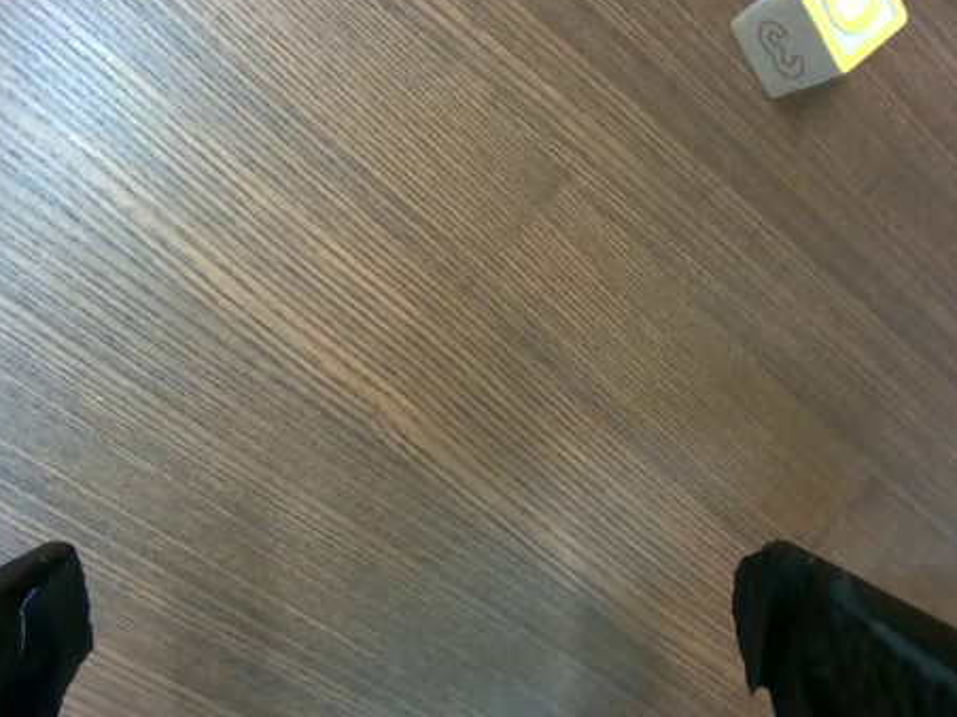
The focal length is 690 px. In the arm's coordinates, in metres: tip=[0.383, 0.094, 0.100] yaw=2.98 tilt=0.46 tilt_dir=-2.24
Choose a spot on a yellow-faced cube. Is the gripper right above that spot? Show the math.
Yellow-faced cube: at (826, 18)
Spot straight below the gripper: (332, 427)
Gap right in the image ≈ 0.142 m
Gap up in the image ≈ 0.122 m
Image right, in the arm's axes = (cos(yaw), sin(yaw)) = (cos(2.98), sin(2.98)) = (-0.987, 0.161)
Image up, in the arm's axes = (-sin(yaw), cos(yaw)) = (-0.161, -0.987)
Move = gap right × image right + gap up × image up = 0.142 × (-0.987, 0.161) + 0.122 × (-0.161, -0.987) = (-0.160, -0.098) m
Target = tip + move = (0.383, 0.094) + (-0.160, -0.098) = (0.223, -0.004) m
Distance to move = √((-0.160)² + (-0.098)²) = 0.188 m
Lined up (within 0.02 m)? 0.188 ≥ 0.02, so no
